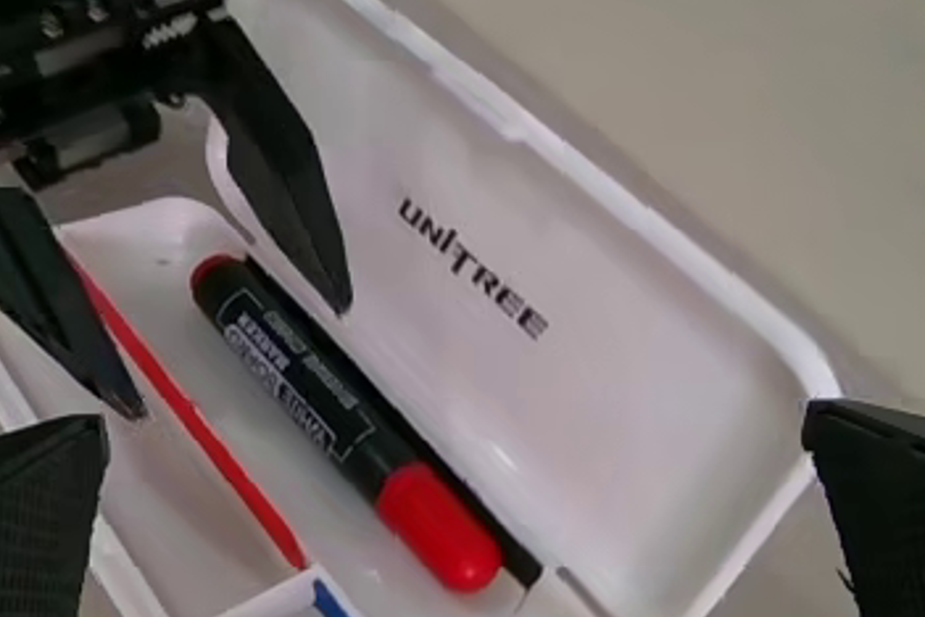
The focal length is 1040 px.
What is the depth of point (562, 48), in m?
0.49
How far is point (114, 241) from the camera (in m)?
0.32
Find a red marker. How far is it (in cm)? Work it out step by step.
Position in the image: (322, 396)
Edge pixels: (320, 446), (367, 404)
Span in pixels = √((367 − 320)² + (446 − 404)²) = 63 px
Actual span ≈ 1.7 cm
Depth = focal length × actual span / span in pixels = 1040 × 1.7 / 63 = 28.1 cm
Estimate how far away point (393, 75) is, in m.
0.25
